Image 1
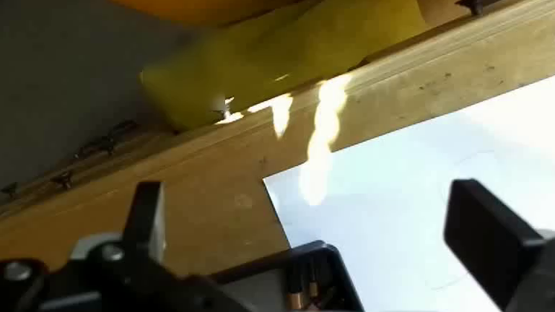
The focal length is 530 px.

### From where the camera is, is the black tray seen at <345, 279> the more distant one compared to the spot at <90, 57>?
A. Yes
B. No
B.

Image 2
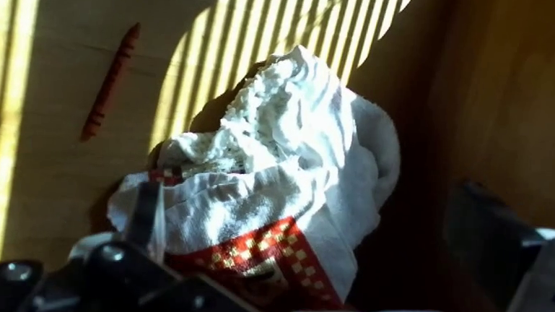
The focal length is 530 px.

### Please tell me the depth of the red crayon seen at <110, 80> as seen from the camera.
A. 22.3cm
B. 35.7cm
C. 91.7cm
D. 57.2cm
B.

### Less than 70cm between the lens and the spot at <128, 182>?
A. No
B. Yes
B.

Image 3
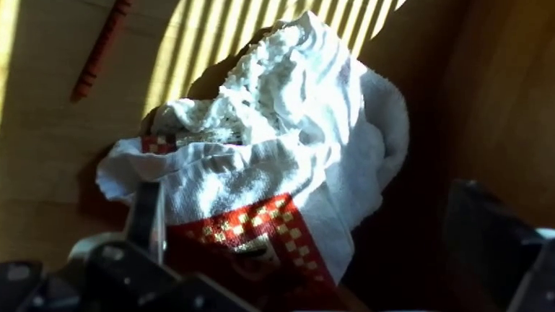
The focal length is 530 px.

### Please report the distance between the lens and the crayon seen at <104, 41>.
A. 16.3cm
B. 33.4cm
B.

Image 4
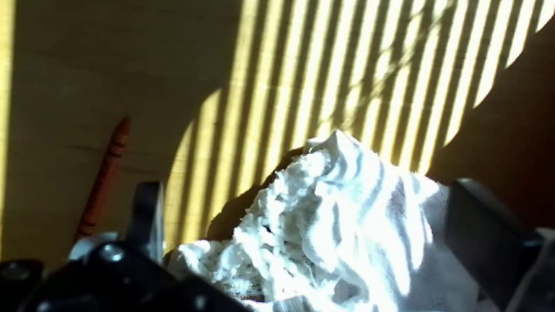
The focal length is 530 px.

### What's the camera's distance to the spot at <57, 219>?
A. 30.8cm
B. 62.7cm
A.

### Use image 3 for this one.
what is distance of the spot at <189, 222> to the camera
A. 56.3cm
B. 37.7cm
B.

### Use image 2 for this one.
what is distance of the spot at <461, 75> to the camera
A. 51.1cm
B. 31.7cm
A.

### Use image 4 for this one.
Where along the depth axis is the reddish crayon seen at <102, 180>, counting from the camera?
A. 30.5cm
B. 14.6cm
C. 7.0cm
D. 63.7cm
A.

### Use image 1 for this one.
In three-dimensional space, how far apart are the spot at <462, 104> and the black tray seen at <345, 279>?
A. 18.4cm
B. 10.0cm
A.

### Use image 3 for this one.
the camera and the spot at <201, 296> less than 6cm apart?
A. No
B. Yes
A.

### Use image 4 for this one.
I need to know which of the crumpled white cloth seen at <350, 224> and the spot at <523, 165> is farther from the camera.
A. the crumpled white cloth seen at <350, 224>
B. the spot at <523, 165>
B.

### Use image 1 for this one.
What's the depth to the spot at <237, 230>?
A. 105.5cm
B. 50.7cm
B.

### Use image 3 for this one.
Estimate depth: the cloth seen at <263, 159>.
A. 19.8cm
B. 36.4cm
B.

